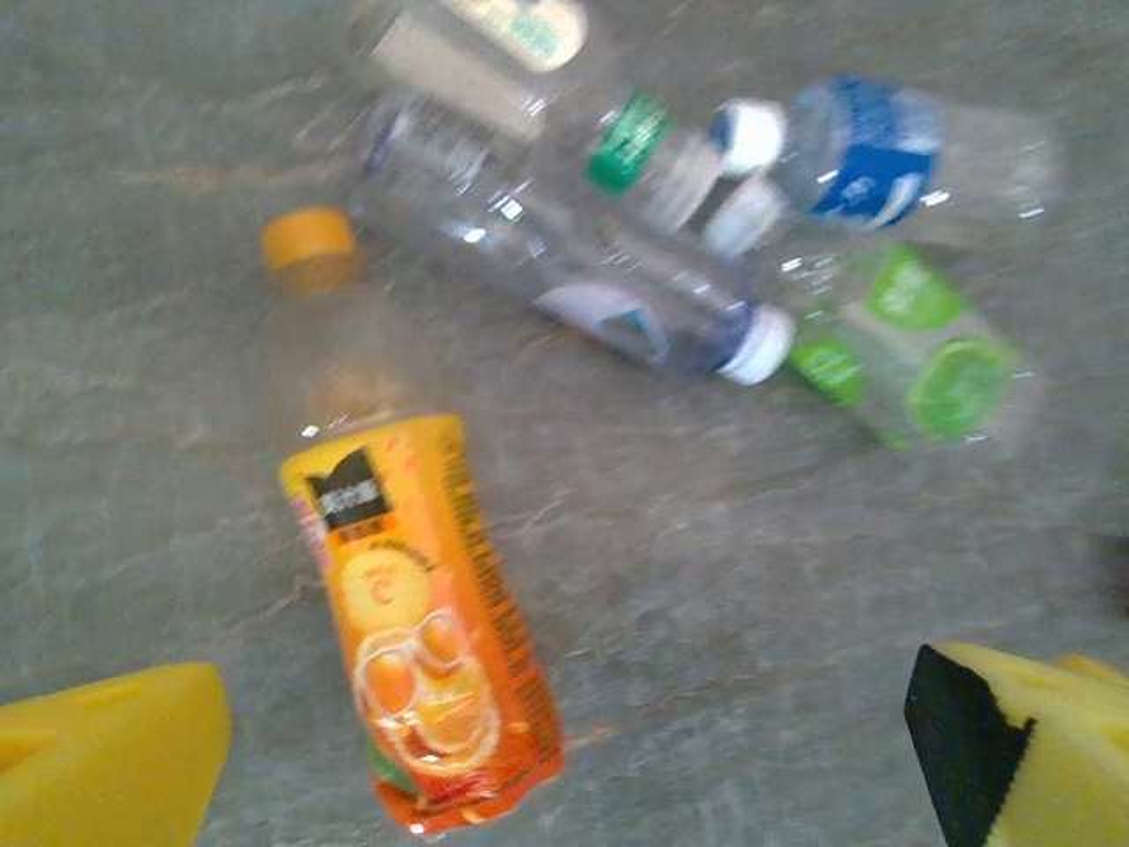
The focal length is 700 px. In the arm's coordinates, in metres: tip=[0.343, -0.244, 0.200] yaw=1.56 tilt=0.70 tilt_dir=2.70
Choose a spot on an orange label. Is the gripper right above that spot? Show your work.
Orange label: at (452, 701)
Where the gripper would land: (432, 609)
Error right in the image ≈ 0.006 m
Error up in the image ≈ -0.027 m
Image right, in the arm's axes = (cos(yaw), sin(yaw)) = (cos(1.56), sin(1.56)) = (0.011, 1.000)
Image up, in the arm's axes = (-sin(yaw), cos(yaw)) = (-1.000, 0.011)
Move = error right * image right + error up * image up = 0.006 * (0.011, 1.000) + (-0.027) * (-1.000, 0.011) = (0.027, 0.006) m
Goal = tip + move = (0.343, -0.244) + (0.027, 0.006) = (0.370, -0.238) m
Length of the move = sqrt(0.027^2 + 0.006^2) = 0.028 m
Lined up (within 0.02 m)? 0.028 >= 0.02, so no
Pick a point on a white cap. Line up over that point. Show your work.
White cap: at (750, 127)
Where the gripper would land: (432, 609)
Error right in the image ≈ 0.129 m
Error up in the image ≈ 0.191 m
Image right, in the arm's axes = (cos(yaw), sin(yaw)) = (cos(1.56), sin(1.56)) = (0.011, 1.000)
Image up, in the arm's axes = (-sin(yaw), cos(yaw)) = (-1.000, 0.011)
Move = error right * image right + error up * image up = 0.129 * (0.011, 1.000) + 0.191 * (-1.000, 0.011) = (-0.190, 0.131) m
Goal = tip + move = (0.343, -0.244) + (-0.190, 0.131) = (0.153, -0.113) m
Length of the move = sqrt((-0.190)^2 + 0.131^2) = 0.231 m
Lined up before moving (within 0.02 m)? 0.231 >= 0.02, so no
